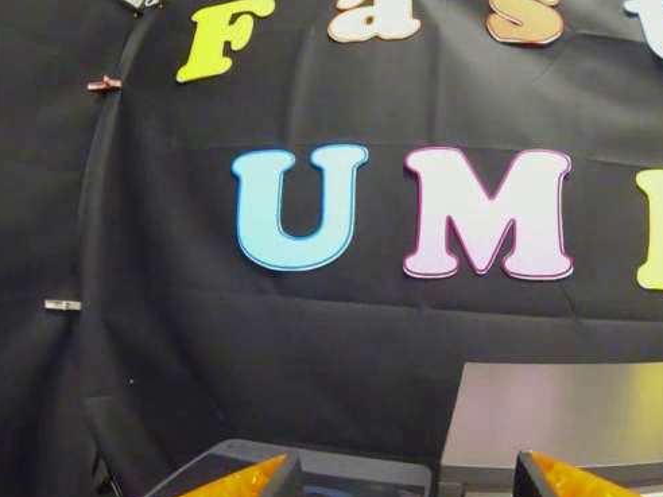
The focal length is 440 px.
Let me know the depth of point (x=225, y=174). Roughly is fine. 107 cm
What's the camera's distance to the taller grey-topped cabinet at (x=646, y=418)? Roughly is fine. 28 cm
Straight-line distance, point (x=212, y=15) to point (x=554, y=423)? Roughly is fine. 147 cm
